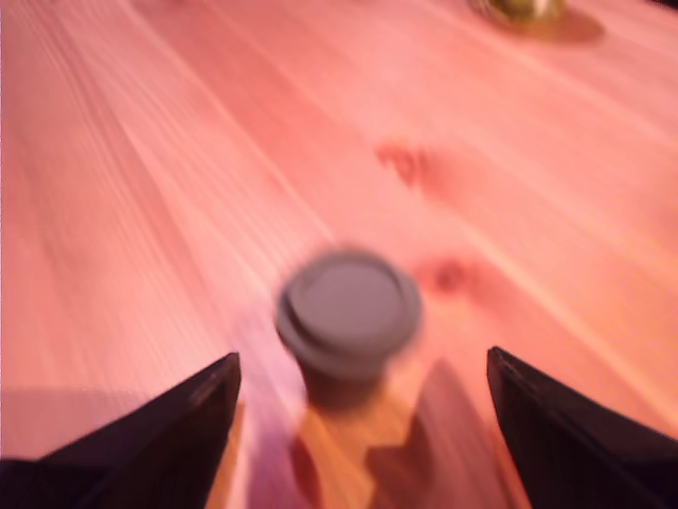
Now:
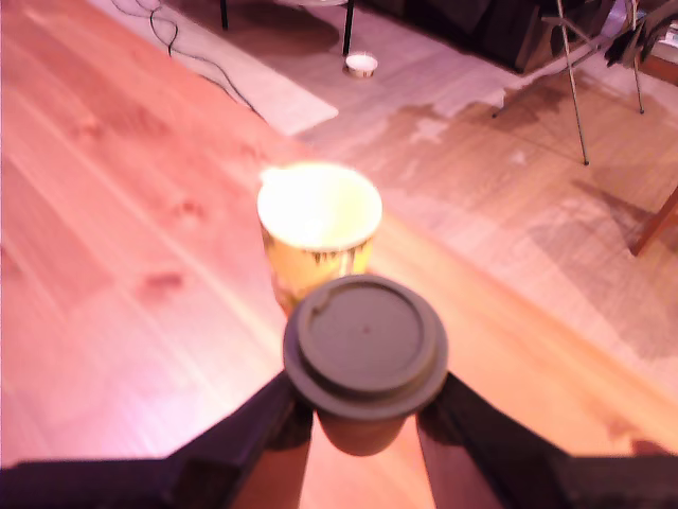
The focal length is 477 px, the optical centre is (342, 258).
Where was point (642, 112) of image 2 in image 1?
out of view
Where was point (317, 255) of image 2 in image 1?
out of view
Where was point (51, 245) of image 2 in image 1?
out of view
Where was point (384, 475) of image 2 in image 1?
[600, 115]
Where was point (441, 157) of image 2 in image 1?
hidden
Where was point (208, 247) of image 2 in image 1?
out of view
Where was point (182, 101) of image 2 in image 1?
out of view
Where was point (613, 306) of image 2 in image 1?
out of view
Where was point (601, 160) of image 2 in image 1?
out of view
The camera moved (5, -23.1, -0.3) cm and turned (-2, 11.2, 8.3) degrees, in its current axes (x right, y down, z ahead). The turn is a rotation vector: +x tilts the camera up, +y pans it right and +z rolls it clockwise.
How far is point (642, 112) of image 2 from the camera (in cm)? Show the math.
In image 1: out of view, so can't triangulate
Depth ~ 212.7 cm
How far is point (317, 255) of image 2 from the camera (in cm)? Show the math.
In image 1: out of view, so can't triangulate
Depth ~ 29.7 cm
